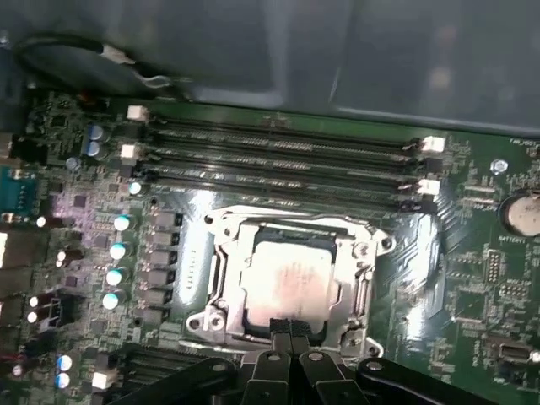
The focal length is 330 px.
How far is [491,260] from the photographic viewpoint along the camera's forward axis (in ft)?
0.559

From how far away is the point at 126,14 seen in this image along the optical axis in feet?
0.380

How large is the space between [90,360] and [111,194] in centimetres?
9.3

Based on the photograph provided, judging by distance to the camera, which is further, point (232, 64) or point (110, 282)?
point (110, 282)

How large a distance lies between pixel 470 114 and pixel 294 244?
0.347ft

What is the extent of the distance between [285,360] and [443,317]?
0.336ft

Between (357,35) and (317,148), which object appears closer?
(357,35)

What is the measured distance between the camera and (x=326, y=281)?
0.168 metres

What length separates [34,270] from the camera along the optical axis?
0.615ft

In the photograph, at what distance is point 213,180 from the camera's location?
18.1 centimetres

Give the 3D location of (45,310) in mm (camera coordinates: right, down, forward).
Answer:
(-122, 57, 179)

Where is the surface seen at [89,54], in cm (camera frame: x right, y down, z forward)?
(-7.8, -6.6, 14.3)

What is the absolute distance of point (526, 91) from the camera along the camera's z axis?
0.420 feet

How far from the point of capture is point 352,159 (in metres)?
0.176

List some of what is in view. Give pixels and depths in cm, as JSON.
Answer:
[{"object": "cpu", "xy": [291, 283], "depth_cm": 16.9}, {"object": "round coin battery", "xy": [522, 213], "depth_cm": 16.5}]

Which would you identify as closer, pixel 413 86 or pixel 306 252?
pixel 413 86

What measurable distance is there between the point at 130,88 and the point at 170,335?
136mm

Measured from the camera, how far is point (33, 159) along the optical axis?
0.182m
